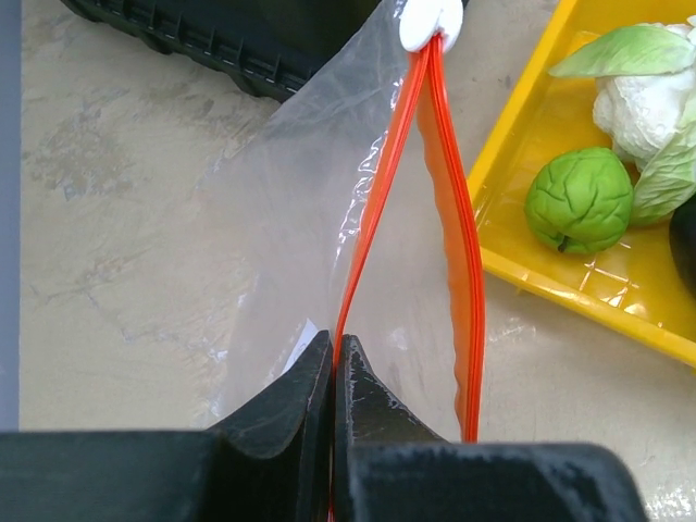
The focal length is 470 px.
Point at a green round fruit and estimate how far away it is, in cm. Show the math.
Location: (579, 198)
Edges: (564, 153), (594, 251)
Apparent size = √((594 - 564)² + (251 - 153)²) = 102 px
Actual size ≈ 6.8 cm
Depth = focal length · actual size / apparent size = 470 · 6.8 / 102 = 31.3 cm
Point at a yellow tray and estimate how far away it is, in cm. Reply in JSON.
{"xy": [617, 285], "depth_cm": 33.8}
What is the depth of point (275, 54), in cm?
29.7
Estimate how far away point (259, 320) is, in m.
0.386
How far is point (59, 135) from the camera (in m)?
0.471
